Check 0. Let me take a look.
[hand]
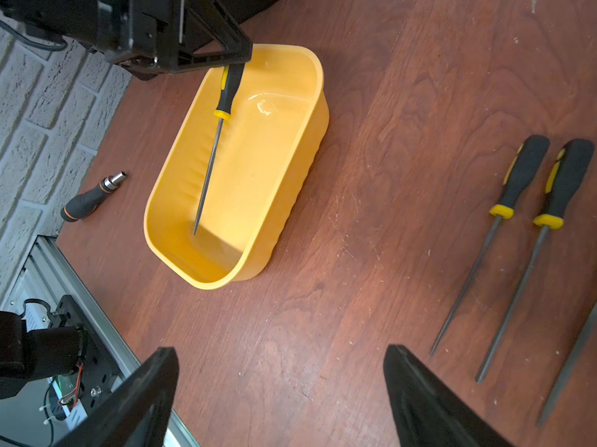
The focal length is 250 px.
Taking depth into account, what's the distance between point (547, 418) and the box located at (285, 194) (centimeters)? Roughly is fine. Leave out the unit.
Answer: 24
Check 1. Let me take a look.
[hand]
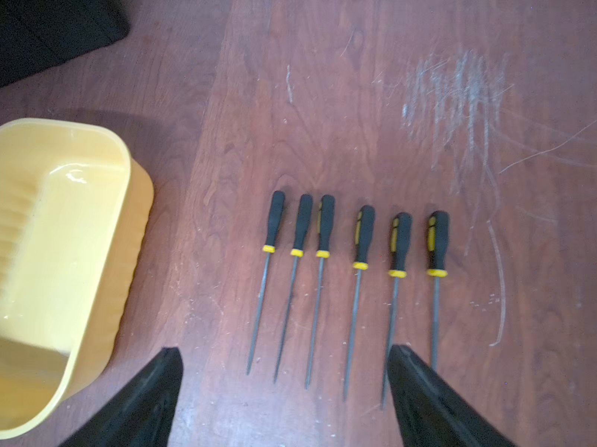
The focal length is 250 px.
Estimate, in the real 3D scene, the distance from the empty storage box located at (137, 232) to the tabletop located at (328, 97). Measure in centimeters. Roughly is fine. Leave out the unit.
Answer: 26
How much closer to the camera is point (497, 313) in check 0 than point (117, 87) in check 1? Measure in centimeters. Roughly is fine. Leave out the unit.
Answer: 11
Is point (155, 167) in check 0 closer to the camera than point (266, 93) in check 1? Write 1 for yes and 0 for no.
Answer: 0
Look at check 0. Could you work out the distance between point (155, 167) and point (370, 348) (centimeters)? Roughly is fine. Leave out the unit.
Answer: 40
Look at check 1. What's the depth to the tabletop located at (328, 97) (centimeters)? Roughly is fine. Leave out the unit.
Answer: 31
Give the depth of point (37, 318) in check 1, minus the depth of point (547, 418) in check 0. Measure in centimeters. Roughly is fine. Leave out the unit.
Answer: 6
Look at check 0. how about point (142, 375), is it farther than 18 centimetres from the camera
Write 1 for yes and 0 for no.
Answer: 0
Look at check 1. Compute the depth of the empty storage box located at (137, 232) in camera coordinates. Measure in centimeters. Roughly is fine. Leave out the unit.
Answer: 24
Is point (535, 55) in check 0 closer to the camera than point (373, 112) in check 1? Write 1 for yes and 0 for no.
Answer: 1
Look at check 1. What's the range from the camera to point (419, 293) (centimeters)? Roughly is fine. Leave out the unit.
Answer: 26
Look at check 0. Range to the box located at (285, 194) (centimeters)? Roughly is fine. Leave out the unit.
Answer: 24
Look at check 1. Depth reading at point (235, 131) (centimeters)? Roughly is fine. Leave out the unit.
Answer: 30
